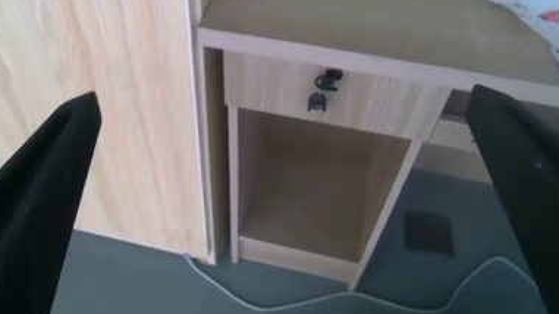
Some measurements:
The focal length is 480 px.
Operator: Not the pixel distance, the real one: how far is point x=101, y=40 from point x=251, y=0?
Robot: 18.6 cm.
Operator: Farther one, point x=101, y=40 or point x=220, y=282?
Robot: Point x=220, y=282.
Operator: What's the camera depth reading for point x=251, y=0?
Robot: 56.6 cm.
